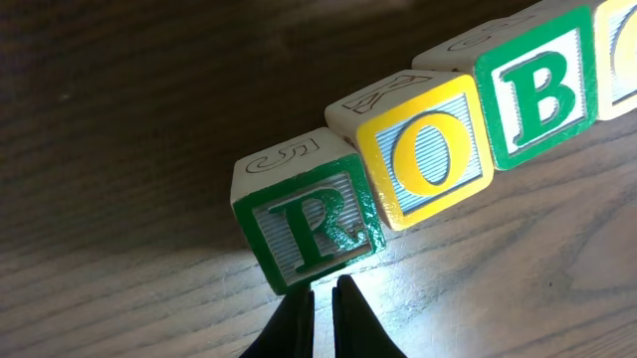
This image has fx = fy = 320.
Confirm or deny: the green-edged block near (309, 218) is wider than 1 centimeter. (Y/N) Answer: Y
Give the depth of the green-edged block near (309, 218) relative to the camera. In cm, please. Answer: 7.1 centimeters
